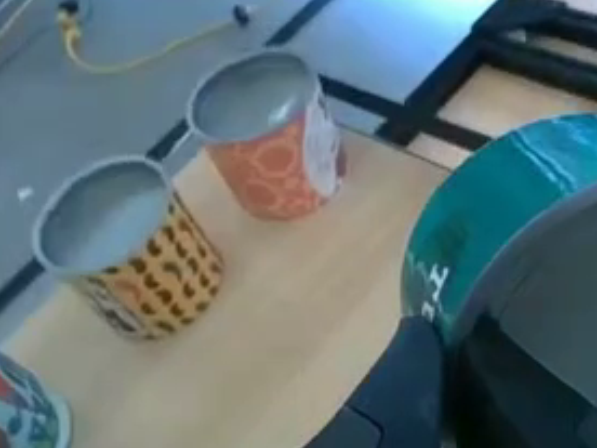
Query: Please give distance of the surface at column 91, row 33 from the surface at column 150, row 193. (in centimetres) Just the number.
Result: 242.0
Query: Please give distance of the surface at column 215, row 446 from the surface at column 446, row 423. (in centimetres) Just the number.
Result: 21.4
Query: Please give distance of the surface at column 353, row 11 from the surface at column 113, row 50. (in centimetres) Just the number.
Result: 83.5
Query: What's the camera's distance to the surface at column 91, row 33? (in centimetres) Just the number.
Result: 255.3
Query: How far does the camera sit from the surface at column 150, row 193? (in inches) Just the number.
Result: 12.5
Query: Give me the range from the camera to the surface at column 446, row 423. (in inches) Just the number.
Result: 3.6
